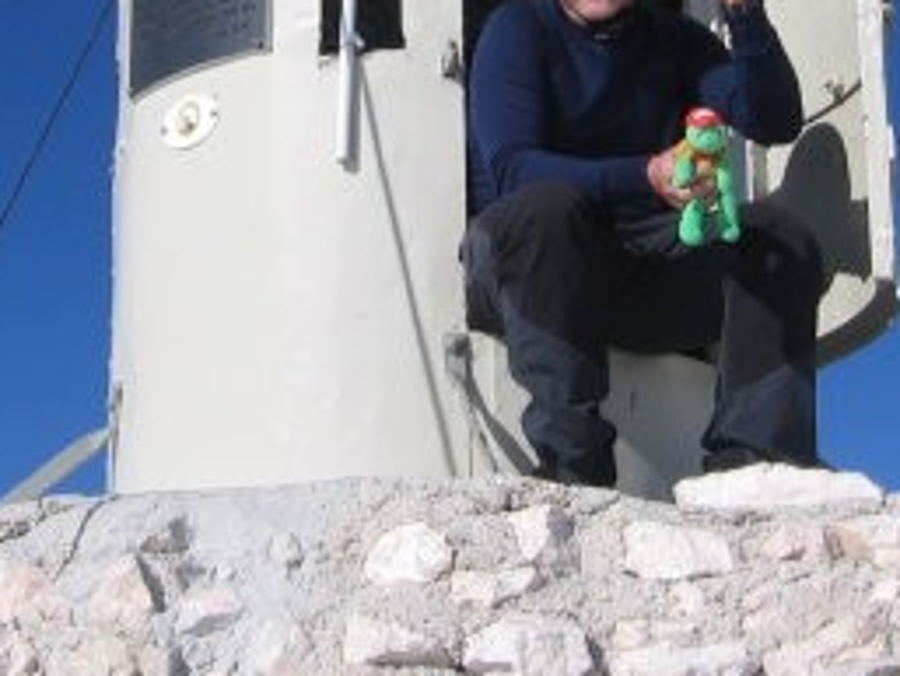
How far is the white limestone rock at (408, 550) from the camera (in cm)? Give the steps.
Edge pixels: (365, 555), (455, 555)
Actual size ≈ 18.1 cm
Size in pixels = 455 − 365 = 90 px
Focal length ≈ 2620 px
Depth = focal length × actual size / size in pixels = 2620 × 18.1 / 90 = 526.9 cm
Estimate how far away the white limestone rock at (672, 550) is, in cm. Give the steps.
Edge pixels: (624, 556), (734, 557)
Actual size ≈ 22.2 cm
Size in pixels = √((734 − 624)² + (557 − 556)²) = 110 px
Depth = focal length × actual size / size in pixels = 2620 × 22.2 / 110 = 528.8 cm
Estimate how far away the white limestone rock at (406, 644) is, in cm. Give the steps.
Edge pixels: (343, 637), (454, 649)
Actual size ≈ 21.5 cm
Size in pixels = √((454 − 343)² + (649 − 637)²) = 112 px
Depth = focal length × actual size / size in pixels = 2620 × 21.5 / 112 = 502.9 cm
